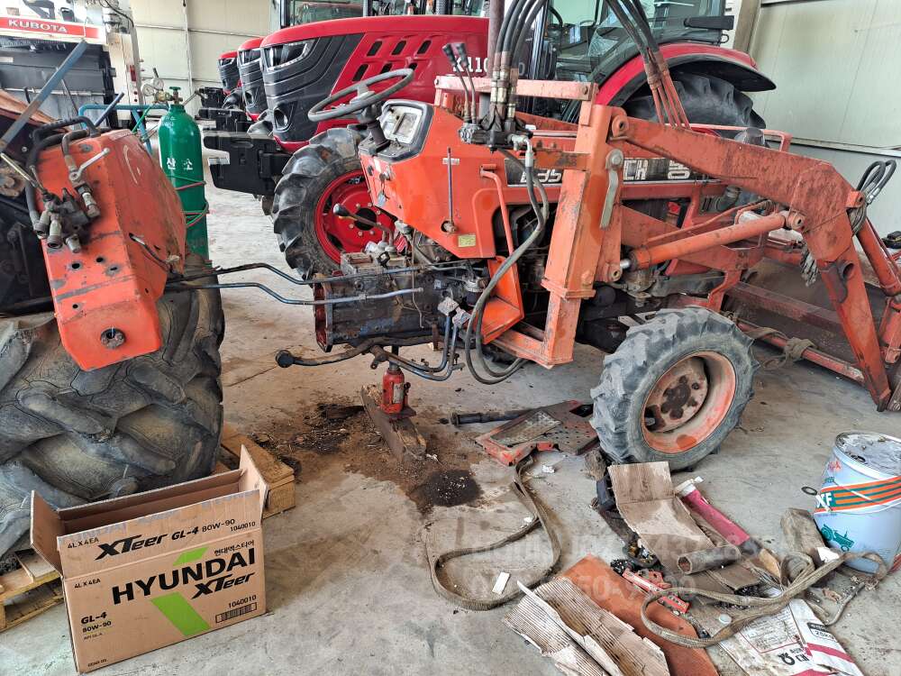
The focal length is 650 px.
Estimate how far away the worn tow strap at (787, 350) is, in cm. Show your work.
Edge pixels: (753, 342), (813, 343)
Real size ≈ 35.5 cm
Size in the image = √((813 − 753)² + (343 − 342)²) = 60 px
Distance from the camera = focal length × real size ÷ size in the image = 650 × 35.5 ÷ 60 = 384.6 cm
